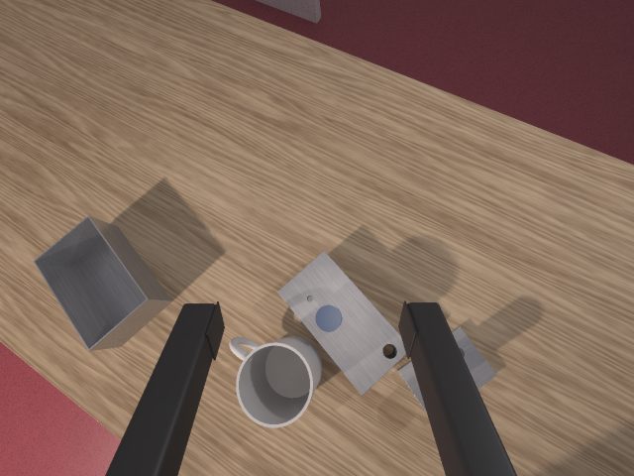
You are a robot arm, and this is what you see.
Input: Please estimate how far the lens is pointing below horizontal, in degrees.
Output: 75
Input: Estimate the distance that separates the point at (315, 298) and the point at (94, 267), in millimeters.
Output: 369
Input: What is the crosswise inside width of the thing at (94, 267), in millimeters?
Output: 97
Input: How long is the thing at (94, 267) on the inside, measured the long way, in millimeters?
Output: 161
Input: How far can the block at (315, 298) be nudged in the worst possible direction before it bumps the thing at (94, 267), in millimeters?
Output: 172
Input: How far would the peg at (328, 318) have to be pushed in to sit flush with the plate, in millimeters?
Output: 31
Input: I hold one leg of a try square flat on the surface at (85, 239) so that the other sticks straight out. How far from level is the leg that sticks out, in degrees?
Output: 0
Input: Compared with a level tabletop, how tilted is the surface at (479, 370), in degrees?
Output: 0
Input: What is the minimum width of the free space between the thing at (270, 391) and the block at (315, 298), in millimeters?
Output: 12
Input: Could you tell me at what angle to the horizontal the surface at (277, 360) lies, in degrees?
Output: 0
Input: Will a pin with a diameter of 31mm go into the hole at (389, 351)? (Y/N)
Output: N
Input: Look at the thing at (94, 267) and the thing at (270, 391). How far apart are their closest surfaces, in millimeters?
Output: 132
